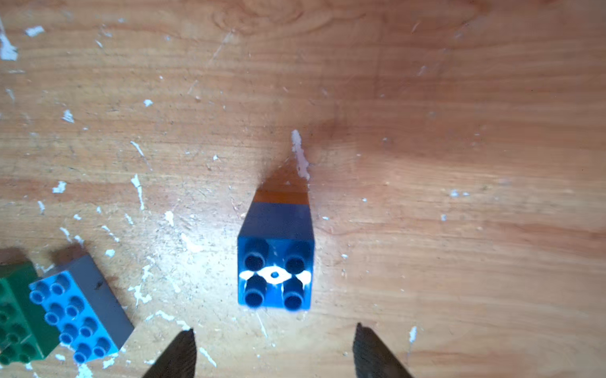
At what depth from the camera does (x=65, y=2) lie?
0.128 m

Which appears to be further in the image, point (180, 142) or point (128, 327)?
point (128, 327)

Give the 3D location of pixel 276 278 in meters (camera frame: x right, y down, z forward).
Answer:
(-0.011, 0.034, 0.107)

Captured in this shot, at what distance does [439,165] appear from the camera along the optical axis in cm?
16.0

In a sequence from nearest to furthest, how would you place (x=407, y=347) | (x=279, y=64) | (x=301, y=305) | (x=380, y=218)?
(x=301, y=305) < (x=279, y=64) < (x=380, y=218) < (x=407, y=347)

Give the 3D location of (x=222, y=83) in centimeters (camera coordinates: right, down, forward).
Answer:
(-4.5, -5.4, 14.3)

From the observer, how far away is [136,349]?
0.628ft

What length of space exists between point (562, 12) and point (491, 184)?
0.265 ft

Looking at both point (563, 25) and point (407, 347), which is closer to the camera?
point (563, 25)

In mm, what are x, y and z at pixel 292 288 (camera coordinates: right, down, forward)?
(-5, 37, 107)

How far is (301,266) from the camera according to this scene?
105 millimetres

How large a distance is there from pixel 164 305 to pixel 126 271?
0.113ft

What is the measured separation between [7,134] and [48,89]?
4.1 cm

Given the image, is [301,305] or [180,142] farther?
[180,142]

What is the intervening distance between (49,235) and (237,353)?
0.153 m

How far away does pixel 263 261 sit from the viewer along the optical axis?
0.104 meters

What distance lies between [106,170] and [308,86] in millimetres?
130

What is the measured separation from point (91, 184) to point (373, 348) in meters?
0.177

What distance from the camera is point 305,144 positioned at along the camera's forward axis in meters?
0.154

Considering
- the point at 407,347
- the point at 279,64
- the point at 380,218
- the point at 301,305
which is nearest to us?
the point at 301,305

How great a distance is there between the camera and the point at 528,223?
0.172 meters

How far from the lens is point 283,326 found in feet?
0.618

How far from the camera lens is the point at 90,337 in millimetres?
165
